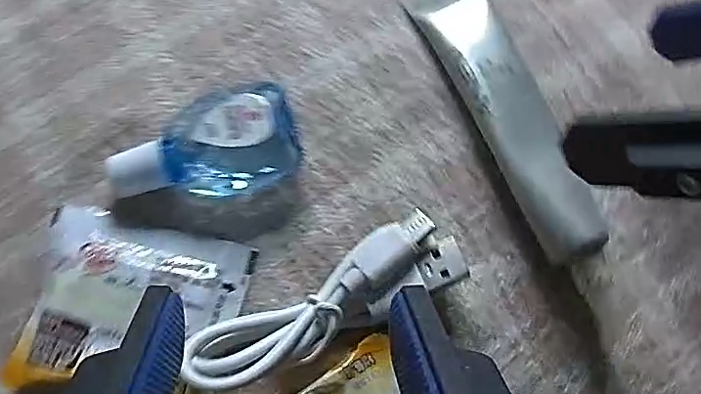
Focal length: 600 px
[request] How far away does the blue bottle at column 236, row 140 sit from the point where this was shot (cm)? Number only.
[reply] 16
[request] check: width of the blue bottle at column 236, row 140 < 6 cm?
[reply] yes
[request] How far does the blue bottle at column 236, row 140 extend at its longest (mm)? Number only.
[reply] 54
